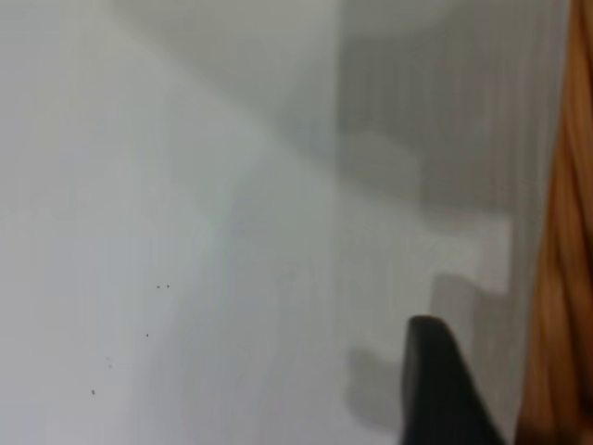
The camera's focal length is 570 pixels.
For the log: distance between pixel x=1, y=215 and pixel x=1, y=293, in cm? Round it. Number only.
3
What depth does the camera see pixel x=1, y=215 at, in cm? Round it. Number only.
23
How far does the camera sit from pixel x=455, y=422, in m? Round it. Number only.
0.09
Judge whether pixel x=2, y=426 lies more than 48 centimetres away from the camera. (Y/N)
N.
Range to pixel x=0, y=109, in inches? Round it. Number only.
9
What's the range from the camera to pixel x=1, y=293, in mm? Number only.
237
